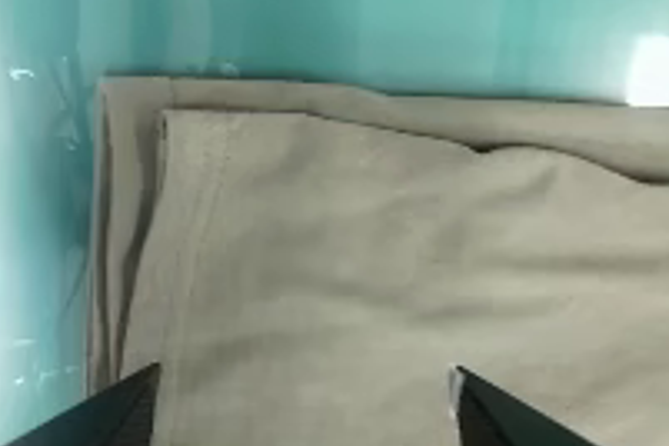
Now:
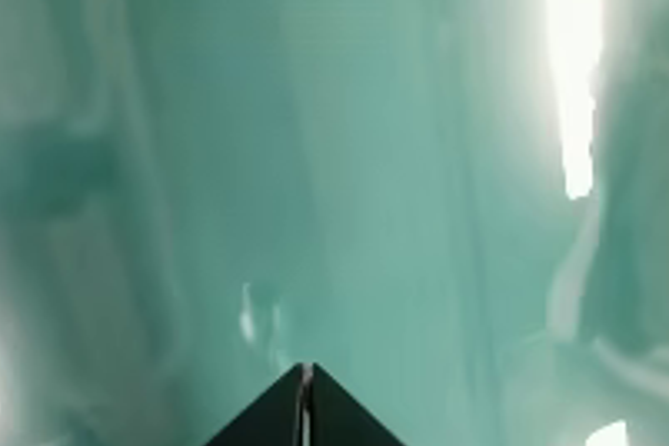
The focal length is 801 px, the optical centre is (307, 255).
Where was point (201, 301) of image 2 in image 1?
out of view
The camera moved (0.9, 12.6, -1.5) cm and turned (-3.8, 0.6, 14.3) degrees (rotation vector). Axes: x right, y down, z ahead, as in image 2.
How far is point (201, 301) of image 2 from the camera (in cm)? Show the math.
Match in image 1: out of view, so can't triangulate
Depth ~ 32.5 cm
